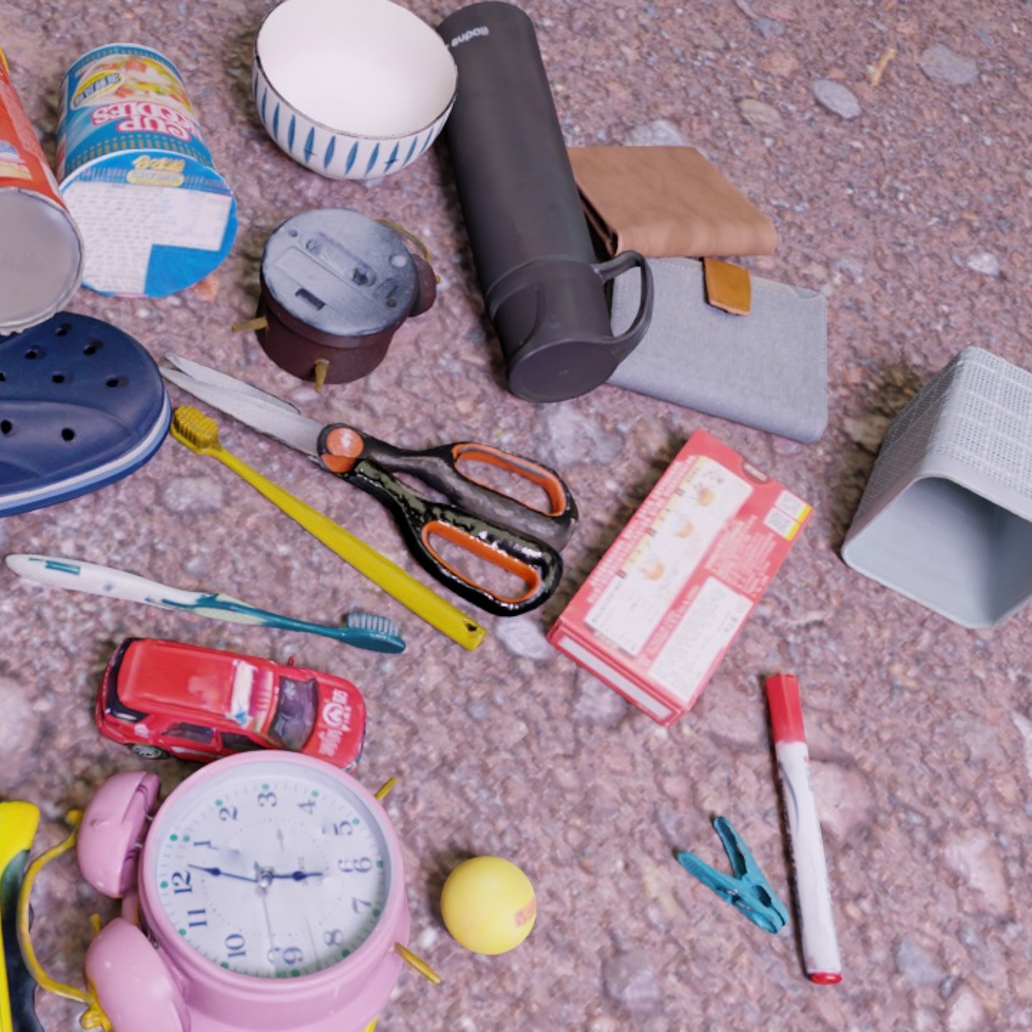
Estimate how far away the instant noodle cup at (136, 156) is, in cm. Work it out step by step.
Opposite edges: (108, 44), (167, 296)
Actual span across the line of sight ≈ 13.7 cm
Span in the image = √((167 − 108)² + (296 − 44)²) = 259 px
Focal length ≈ 1320 px
Depth = focal length × actual span ÷ span in the image = 1320 × 13.7 ÷ 259 = 69.8 cm
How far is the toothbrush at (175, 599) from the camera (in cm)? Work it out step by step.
Opposite edges: (6, 558), (402, 639)
Actual span across the line of sight ≈ 19.0 cm
Span in the image = √((402 − 6)² + (639 − 558)²) = 404 px
Depth = focal length × actual span ÷ span in the image = 1320 × 19.0 ÷ 404 = 62.1 cm
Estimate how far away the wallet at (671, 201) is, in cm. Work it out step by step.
Opposite edges: (588, 217), (768, 218)
Actual span across the line of sight ≈ 10.8 cm
Span in the image = √((768 − 588)² + (218 − 217)²) = 180 px
Depth = focal length × actual span ÷ span in the image = 1320 × 10.8 ÷ 180 = 79.2 cm
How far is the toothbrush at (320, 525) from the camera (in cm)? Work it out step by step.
Opposite edges: (172, 414), (483, 640)
Actual span across the line of sight ≈ 18.9 cm
Span in the image = √((483 − 172)² + (640 − 414)²) = 384 px
Depth = focal length × actual span ÷ span in the image = 1320 × 18.9 ÷ 384 = 65.0 cm
